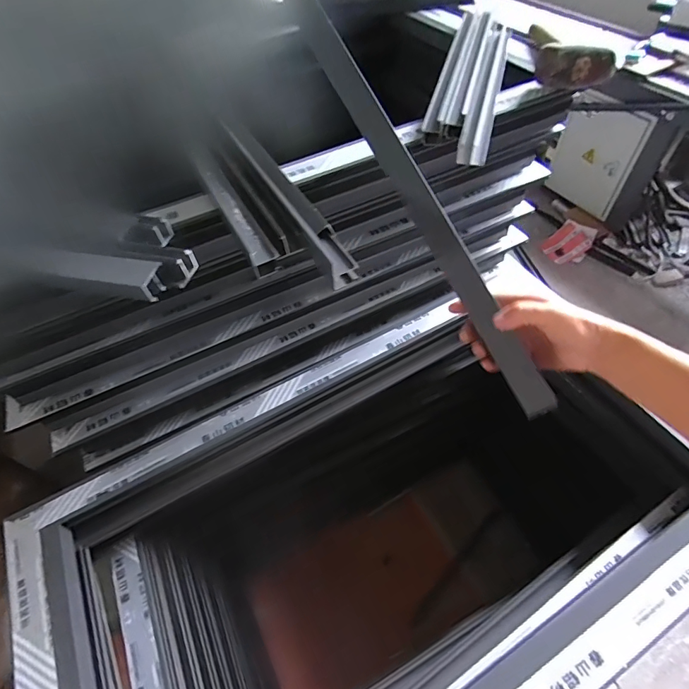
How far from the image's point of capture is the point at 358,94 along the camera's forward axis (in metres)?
0.47

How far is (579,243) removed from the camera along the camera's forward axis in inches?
81.67

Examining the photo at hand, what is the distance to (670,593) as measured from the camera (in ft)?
1.67

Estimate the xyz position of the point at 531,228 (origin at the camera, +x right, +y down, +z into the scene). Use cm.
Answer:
(93.3, -57.8, 208.7)

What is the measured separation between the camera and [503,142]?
2.248 ft

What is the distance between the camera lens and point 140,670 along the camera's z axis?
613mm

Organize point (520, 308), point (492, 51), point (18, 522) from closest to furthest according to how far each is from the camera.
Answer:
point (520, 308)
point (18, 522)
point (492, 51)

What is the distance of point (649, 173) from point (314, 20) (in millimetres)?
2118

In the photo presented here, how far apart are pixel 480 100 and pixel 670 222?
6.975 feet

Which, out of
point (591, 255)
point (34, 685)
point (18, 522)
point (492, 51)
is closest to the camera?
point (34, 685)

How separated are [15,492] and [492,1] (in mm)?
3025

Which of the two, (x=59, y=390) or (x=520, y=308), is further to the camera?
(x=59, y=390)

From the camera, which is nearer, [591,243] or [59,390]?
[59,390]

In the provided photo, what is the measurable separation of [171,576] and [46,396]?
395mm

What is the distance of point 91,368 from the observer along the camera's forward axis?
658 mm

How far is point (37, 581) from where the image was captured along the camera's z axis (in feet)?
1.80

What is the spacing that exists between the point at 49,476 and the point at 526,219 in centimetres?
222.7

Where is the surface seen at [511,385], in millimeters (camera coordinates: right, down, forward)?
(179, 44, 449)

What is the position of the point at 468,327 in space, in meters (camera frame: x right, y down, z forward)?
(0.136, -0.018, 0.459)

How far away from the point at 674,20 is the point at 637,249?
98.2cm

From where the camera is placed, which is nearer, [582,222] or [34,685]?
[34,685]

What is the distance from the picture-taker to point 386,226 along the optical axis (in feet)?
1.64

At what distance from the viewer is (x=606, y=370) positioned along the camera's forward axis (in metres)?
0.43
